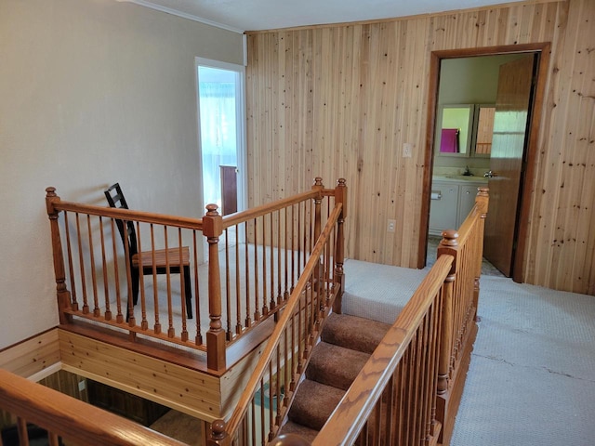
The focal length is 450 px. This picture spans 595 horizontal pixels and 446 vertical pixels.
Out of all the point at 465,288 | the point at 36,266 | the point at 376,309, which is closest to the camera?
the point at 465,288

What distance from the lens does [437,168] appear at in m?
5.95

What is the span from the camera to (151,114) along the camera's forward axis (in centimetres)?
383

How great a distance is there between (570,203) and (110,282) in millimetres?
3772

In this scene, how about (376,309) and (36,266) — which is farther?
(376,309)

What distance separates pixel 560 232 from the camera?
376 cm

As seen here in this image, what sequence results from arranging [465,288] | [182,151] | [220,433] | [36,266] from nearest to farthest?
[220,433]
[465,288]
[36,266]
[182,151]

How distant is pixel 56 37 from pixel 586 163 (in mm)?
4015

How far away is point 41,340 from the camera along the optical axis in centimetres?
304

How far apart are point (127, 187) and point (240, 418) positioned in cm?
219

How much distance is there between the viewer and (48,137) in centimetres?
304

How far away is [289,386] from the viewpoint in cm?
312

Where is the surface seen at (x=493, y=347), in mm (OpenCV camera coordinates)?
(1261, 800, 2916)

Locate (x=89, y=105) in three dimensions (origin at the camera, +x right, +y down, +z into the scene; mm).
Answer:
(-1522, -861, 3314)

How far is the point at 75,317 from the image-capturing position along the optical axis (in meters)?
3.28

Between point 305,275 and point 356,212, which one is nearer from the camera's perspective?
point 305,275

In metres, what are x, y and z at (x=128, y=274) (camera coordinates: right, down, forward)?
(-1.08, 0.33, 2.90)

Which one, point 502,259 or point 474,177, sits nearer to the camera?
point 502,259

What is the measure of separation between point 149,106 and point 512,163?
3.24 m

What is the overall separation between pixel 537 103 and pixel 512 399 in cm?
243

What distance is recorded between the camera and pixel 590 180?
358 cm

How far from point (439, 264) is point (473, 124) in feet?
14.6

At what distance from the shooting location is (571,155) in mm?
3621
